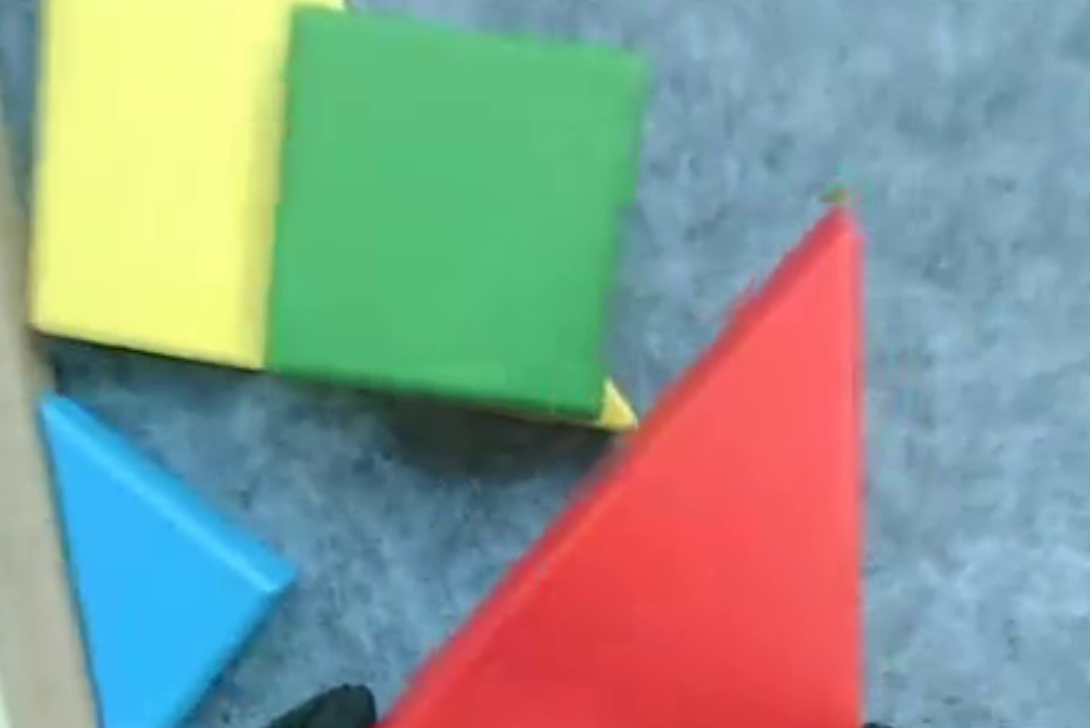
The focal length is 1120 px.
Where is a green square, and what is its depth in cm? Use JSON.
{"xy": [456, 166], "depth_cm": 10.7}
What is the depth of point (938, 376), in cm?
12.5
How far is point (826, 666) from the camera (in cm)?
10.5
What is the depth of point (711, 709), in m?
0.107
